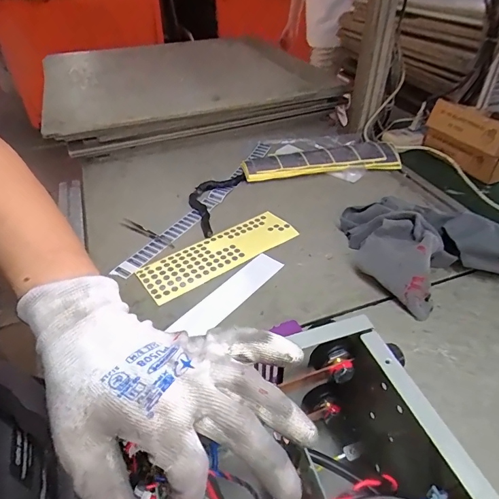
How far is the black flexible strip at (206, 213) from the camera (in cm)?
69.1
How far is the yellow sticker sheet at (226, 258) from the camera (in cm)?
59.4
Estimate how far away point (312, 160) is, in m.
0.785
